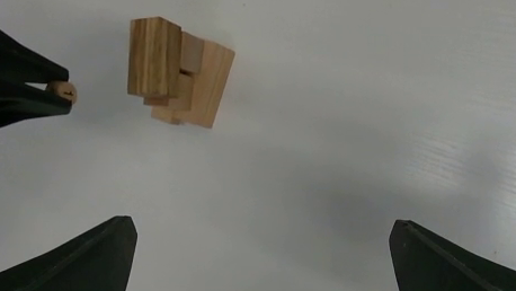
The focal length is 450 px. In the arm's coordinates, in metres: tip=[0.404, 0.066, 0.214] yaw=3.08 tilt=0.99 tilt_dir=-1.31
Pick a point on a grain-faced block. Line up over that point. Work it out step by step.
Grain-faced block: pixel (154, 43)
Spot straight below the gripper: (382, 209)
Error right in the image ≈ -0.154 m
Error up in the image ≈ 0.129 m
Image right, in the arm's axes = (cos(yaw), sin(yaw)) = (cos(3.08), sin(3.08)) = (-0.998, 0.062)
Image up, in the arm's axes = (-sin(yaw), cos(yaw)) = (-0.062, -0.998)
Move = error right × image right + error up × image up = -0.154 × (-0.998, 0.062) + 0.129 × (-0.062, -0.998) = (0.146, -0.138) m
New position = tip + move = (0.404, 0.066) + (0.146, -0.138) = (0.550, -0.072) m
Distance to move = √(0.146² + (-0.138)²) = 0.201 m
Lined up to begin with (within 0.02 m)? 0.201 ≥ 0.02, so no
